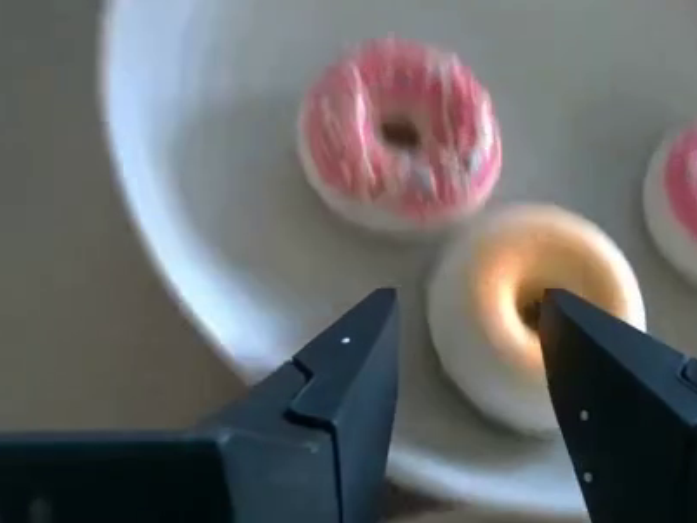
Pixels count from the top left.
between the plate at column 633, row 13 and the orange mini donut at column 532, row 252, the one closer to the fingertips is the orange mini donut.
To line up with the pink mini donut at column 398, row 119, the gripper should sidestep left.
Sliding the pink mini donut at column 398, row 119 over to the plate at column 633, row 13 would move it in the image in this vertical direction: up.
